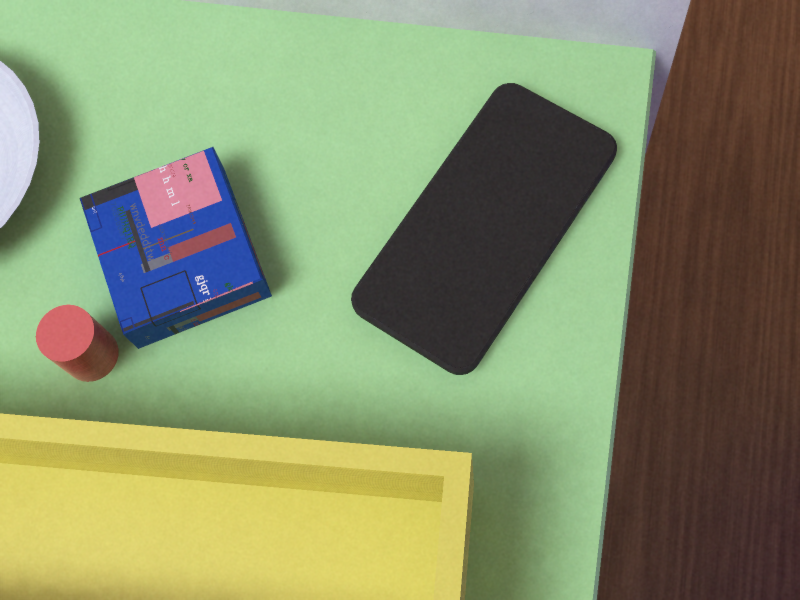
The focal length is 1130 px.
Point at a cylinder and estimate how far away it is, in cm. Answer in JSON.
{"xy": [77, 343], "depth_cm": 53.8}
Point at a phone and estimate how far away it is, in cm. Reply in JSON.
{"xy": [484, 228], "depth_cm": 57.3}
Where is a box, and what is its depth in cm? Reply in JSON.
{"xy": [174, 248], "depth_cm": 56.2}
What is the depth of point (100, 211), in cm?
57.2
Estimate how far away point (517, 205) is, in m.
0.576
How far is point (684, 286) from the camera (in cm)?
126.9
